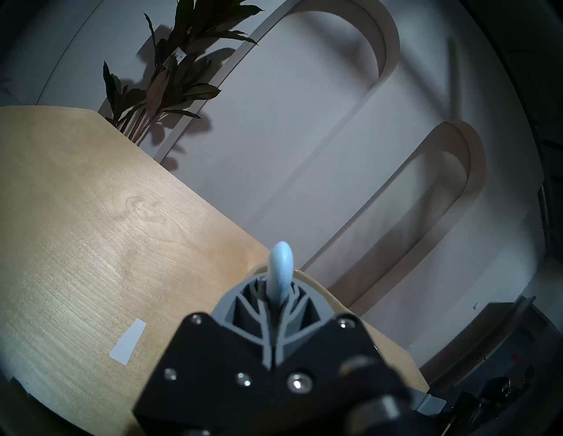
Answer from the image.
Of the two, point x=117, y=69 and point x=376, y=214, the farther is point x=376, y=214.
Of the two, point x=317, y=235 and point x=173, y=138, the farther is point x=317, y=235.
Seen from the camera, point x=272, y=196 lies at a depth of 1.58 metres.
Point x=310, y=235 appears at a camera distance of 1.56 metres.
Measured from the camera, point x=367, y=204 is 1.72 metres away.
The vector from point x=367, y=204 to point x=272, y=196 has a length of 0.79 metres.
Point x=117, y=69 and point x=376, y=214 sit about 2.19 metres from each other.
